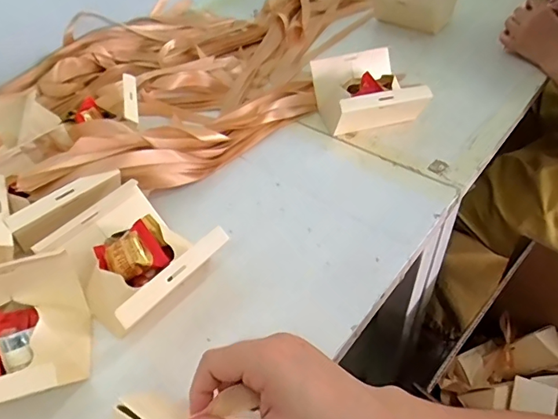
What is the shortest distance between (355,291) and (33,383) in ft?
0.982

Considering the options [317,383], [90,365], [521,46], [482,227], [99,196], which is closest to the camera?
[317,383]

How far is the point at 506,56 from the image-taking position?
0.767 meters

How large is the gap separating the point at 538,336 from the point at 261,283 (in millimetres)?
597

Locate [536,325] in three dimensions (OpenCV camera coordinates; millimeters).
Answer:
(514, 231, 898)

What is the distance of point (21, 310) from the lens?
0.458 metres

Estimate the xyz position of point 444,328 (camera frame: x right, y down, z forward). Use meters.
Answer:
(0.403, 0.288, 1.102)

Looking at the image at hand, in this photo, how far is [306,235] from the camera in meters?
0.542

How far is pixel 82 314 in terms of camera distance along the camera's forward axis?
0.479m

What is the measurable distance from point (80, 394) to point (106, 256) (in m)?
0.131

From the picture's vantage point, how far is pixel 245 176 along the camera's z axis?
61.9cm

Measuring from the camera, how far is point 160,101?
721mm

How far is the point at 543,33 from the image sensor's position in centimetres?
69.3

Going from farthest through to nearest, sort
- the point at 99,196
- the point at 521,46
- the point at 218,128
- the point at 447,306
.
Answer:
1. the point at 447,306
2. the point at 521,46
3. the point at 218,128
4. the point at 99,196

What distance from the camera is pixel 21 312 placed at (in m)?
0.456

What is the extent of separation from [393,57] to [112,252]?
56.2cm

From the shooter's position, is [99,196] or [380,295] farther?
[99,196]

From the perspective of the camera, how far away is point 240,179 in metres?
0.616

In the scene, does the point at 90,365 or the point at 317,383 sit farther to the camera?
the point at 90,365

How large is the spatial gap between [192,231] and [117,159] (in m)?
0.138

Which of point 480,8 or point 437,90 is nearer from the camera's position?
point 437,90

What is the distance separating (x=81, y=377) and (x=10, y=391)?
6.9 centimetres

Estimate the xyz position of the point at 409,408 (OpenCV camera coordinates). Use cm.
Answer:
(9.7, 14.7, 33.6)
